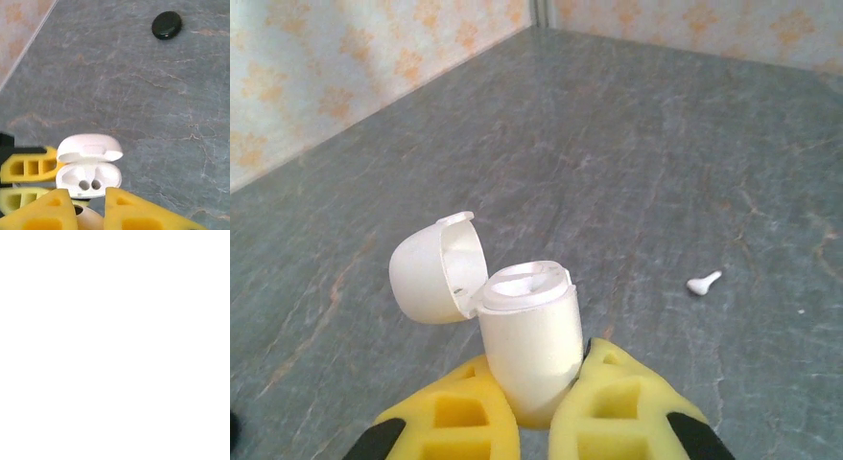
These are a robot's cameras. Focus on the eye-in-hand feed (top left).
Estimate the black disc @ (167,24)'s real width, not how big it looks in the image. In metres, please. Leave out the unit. 0.048
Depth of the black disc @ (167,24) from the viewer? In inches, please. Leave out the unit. 16.3
